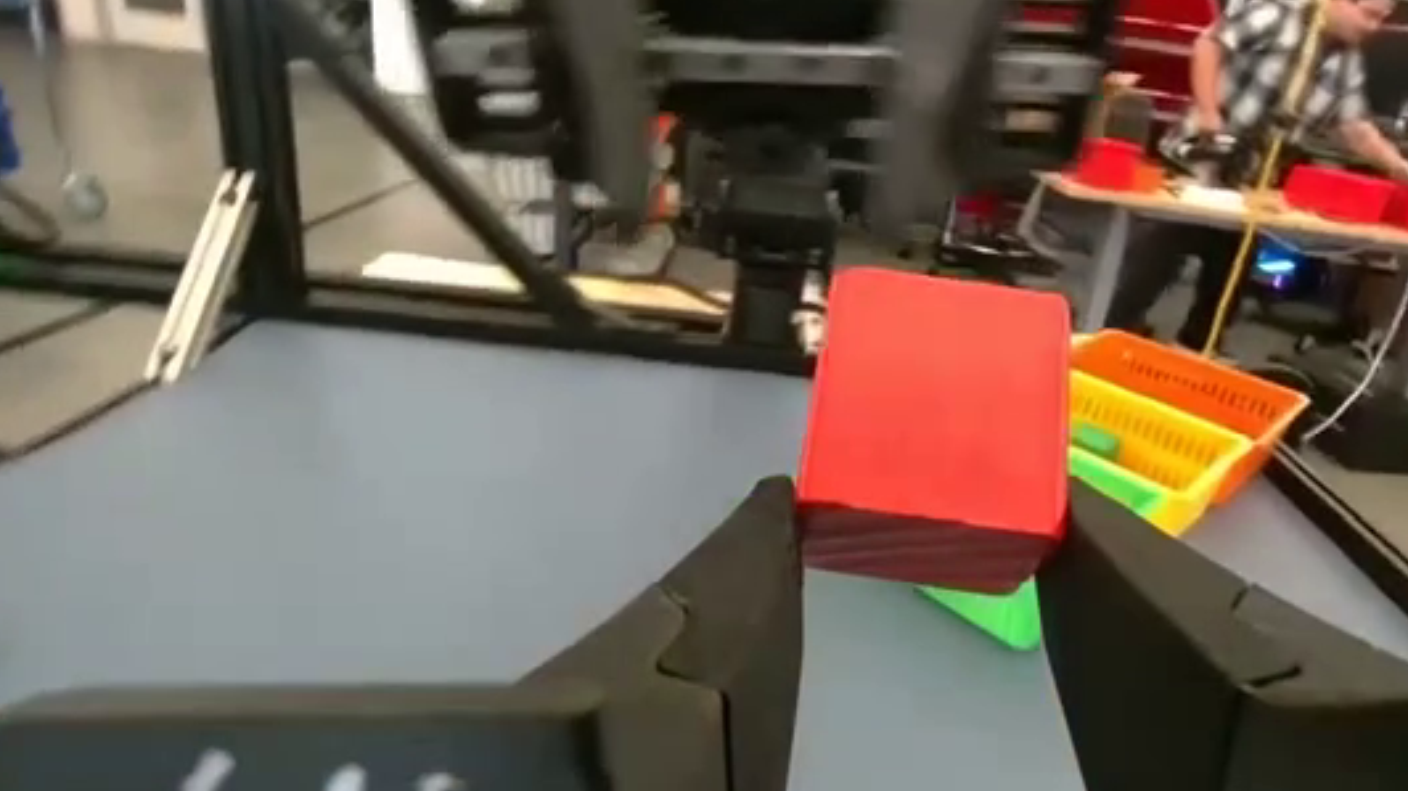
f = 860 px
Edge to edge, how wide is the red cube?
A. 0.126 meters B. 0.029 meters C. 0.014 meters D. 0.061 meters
B
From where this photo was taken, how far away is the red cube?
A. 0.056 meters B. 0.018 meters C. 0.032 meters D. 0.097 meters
D
